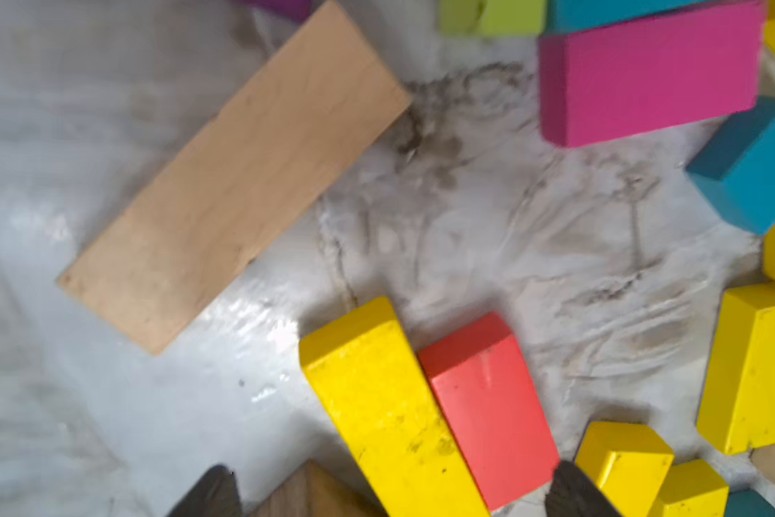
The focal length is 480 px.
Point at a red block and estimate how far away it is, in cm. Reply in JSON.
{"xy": [487, 409], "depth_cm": 15.0}
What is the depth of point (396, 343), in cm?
13.6
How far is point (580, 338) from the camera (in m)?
0.169
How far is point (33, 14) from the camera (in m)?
0.106
